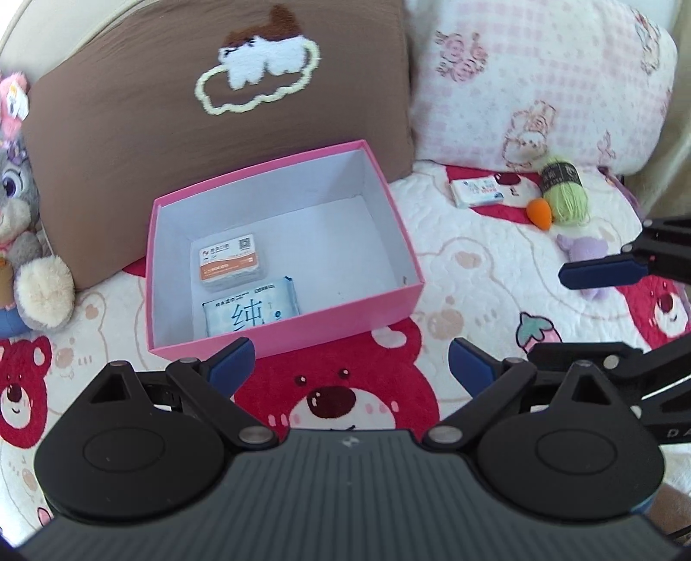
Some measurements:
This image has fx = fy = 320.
Camera-to-orange label at pixel (232, 263) range? No need to be exact. Reply in plain English.
Maybe 40cm.

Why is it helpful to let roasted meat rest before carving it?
Resting helps the meat hold on to its juices, so less runs out when it is cut.

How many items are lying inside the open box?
Two items

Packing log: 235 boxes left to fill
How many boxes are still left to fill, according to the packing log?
There are 235 boxes left to fill.

Compute the depth of the pink checked pillow at pixel (540, 77) in camera coordinates. No need to be exact. Reply in plain English.
The depth is 36cm.

what depth is the orange sponge at pixel (540, 213) at
No need to be exact. Reply in plain English.
Looks like 43cm.

Taking depth into account, what's the distance between the tissue pack at pixel (475, 192) and the pink checked pillow at pixel (540, 77)? No need to be exact. Reply in plain English.
I get 22cm.

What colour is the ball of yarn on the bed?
Light green

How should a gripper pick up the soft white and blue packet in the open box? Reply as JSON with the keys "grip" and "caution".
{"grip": "close gently on opposite sides of the packet and lift straight up", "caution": "avoid squeezing hard or catching the sides of the box"}

